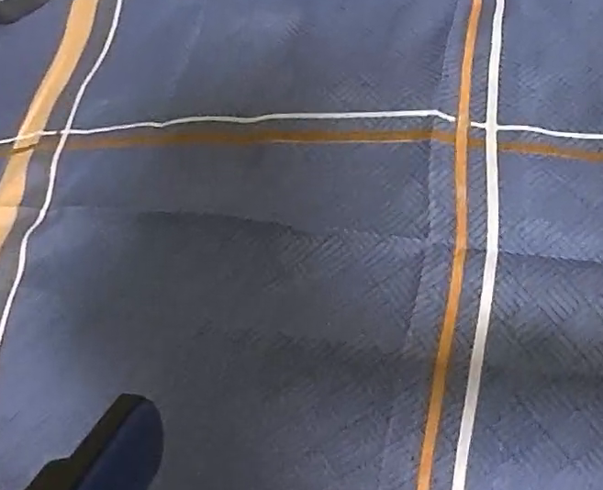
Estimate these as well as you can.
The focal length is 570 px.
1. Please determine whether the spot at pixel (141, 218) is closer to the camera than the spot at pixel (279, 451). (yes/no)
no
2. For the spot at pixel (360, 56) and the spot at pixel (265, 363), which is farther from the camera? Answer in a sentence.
Depth comparison of the spot at pixel (360, 56) and the spot at pixel (265, 363): the farther is the spot at pixel (360, 56).
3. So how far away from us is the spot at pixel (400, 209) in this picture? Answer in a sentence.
The distance between the camera and the spot at pixel (400, 209) comes out to 0.177 m.
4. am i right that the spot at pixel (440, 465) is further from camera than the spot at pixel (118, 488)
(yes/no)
yes
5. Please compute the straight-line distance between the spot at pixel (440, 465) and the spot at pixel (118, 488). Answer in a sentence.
The spot at pixel (118, 488) lies at a distance from the spot at pixel (440, 465) of about 0.091 m.
